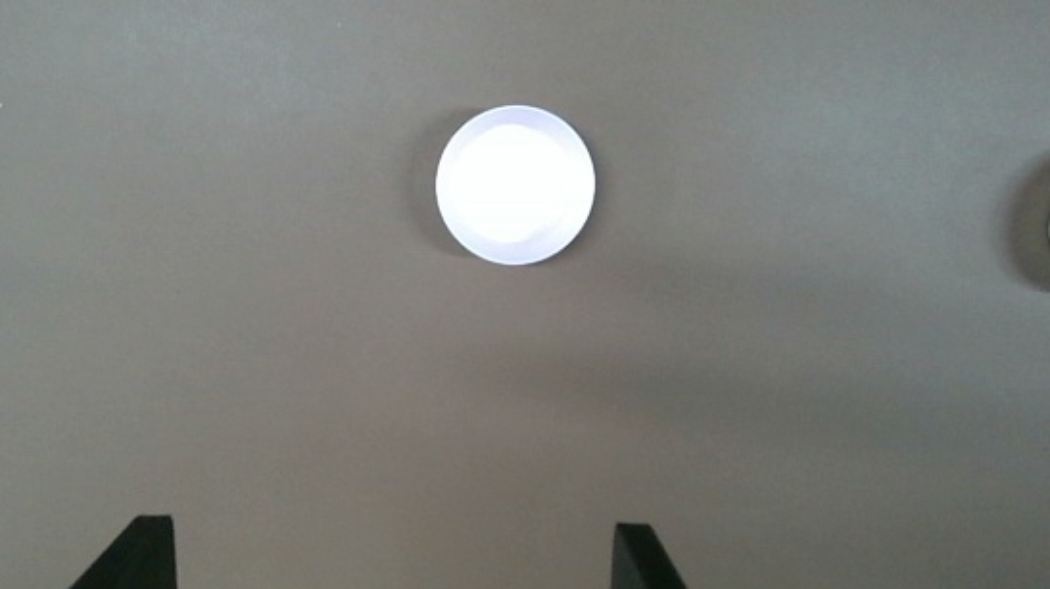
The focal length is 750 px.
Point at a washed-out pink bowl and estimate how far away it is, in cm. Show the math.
Position in the image: (519, 187)
Opposite edges: (436, 186), (596, 186)
Span in the image = 596 - 436 = 160 px
Actual span ~ 12.4 cm
Distance from the camera = focal length * actual span / span in the image = 750 * 12.4 / 160 = 58.1 cm
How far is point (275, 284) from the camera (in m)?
0.63
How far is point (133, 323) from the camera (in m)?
0.64
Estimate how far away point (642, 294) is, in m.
0.61
